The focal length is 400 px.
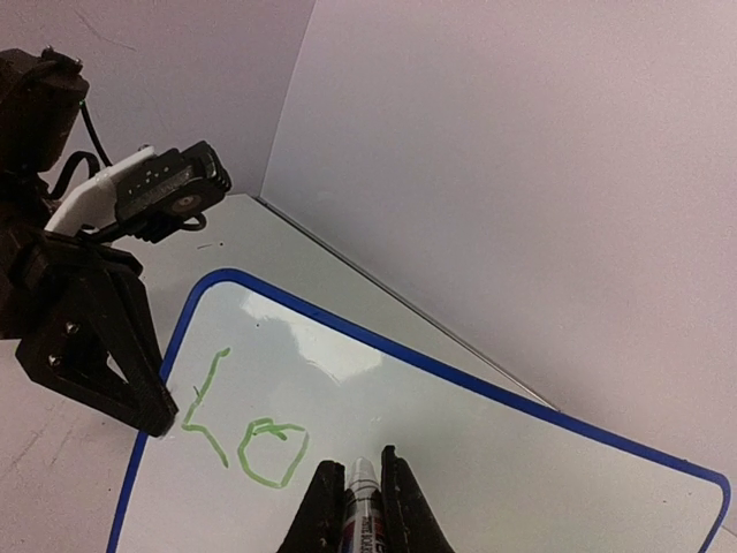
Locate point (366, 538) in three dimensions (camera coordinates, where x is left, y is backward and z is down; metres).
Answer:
(-0.001, -0.064, 0.050)

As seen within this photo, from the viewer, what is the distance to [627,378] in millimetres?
444

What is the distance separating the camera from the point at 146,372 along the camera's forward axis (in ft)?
0.519

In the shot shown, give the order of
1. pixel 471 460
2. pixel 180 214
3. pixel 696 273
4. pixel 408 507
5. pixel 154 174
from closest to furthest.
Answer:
pixel 408 507, pixel 471 460, pixel 154 174, pixel 180 214, pixel 696 273

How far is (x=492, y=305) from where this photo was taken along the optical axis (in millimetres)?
555

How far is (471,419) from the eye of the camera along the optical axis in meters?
0.136

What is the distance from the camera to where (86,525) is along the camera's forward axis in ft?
0.628

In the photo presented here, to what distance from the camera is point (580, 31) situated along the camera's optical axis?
383mm

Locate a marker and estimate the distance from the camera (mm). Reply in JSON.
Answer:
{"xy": [364, 508], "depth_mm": 73}

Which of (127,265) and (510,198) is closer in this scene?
(127,265)

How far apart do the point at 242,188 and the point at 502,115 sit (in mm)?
527

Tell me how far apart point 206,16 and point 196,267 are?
1.306 ft

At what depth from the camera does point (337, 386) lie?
0.147 metres

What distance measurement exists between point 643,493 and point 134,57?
69.6 cm

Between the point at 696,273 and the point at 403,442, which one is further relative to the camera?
the point at 696,273

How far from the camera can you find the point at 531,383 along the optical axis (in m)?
0.539

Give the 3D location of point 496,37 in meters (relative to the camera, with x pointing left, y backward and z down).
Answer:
(-0.187, -0.454, -0.327)

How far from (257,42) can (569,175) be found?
1.816 feet
